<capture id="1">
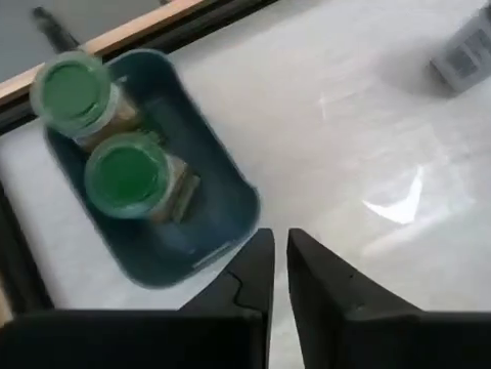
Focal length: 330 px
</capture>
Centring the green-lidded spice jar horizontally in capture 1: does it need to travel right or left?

Right.

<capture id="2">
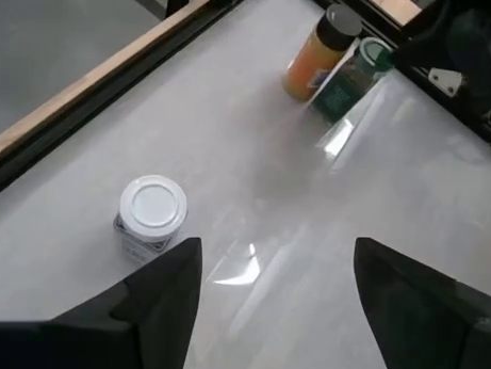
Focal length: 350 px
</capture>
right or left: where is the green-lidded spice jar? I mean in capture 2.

Right.

